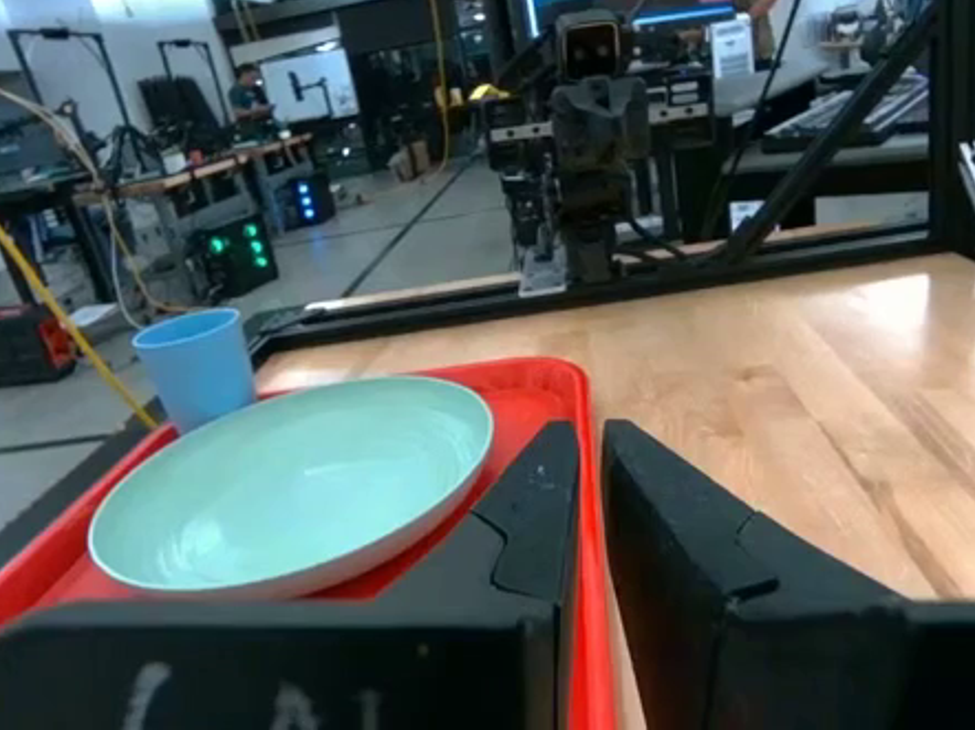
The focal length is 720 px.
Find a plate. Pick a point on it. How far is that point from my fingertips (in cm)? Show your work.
Where the fingertips would meet: pixel (588, 465), depth ≈ 11.0 cm
Plate: pixel (301, 479), depth ≈ 49.5 cm
Ahead = object depth - fingertip depth = 49.5 - 11.0 = 38.5 cm
Right of the fingertips ≈ -16.4 cm
Down from the fingertips ≈ 7.8 cm
Straight-line distance = √(ahead² + right² + down²) = √(38.5² + (-16.4)² + 7.8²) = 42.6 cm
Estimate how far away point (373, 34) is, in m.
5.43
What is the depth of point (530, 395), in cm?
56.0
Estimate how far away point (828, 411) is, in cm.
46.3
